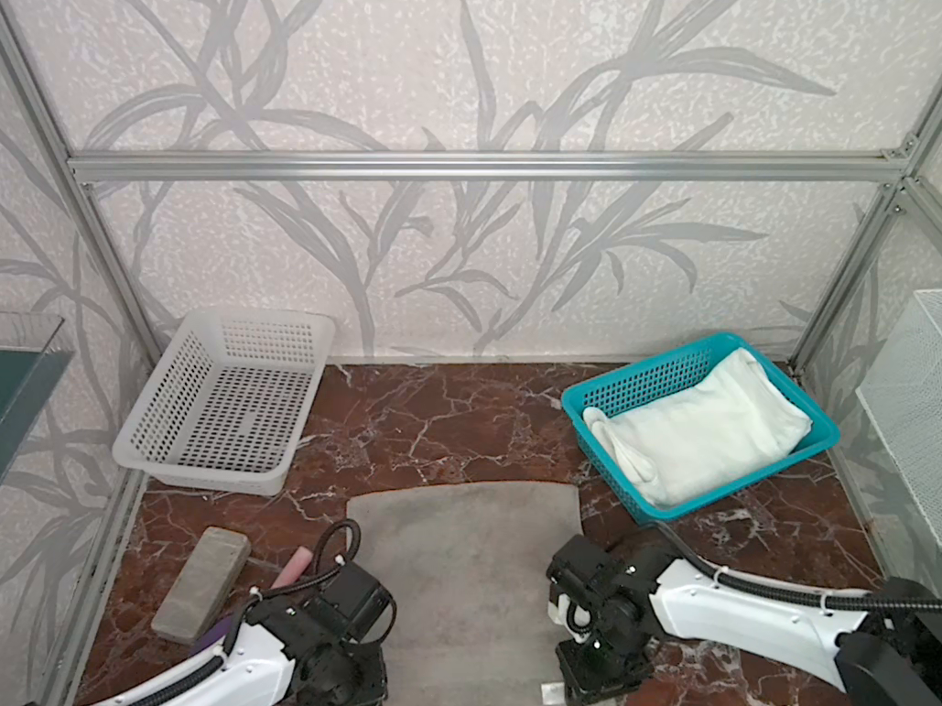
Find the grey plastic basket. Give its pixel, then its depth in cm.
(233, 390), 120.4 cm
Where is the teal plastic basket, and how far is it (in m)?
(657, 375), 1.129 m
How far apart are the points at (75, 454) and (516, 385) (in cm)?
72.8
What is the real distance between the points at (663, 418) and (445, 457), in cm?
36.7
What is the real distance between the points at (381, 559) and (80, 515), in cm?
48.4
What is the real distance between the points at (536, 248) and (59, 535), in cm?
85.6
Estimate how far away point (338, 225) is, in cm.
107.3
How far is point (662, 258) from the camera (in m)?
1.13
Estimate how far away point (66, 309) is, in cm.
100.9
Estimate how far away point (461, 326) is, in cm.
123.6
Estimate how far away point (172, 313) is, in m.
1.20
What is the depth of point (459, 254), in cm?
112.2
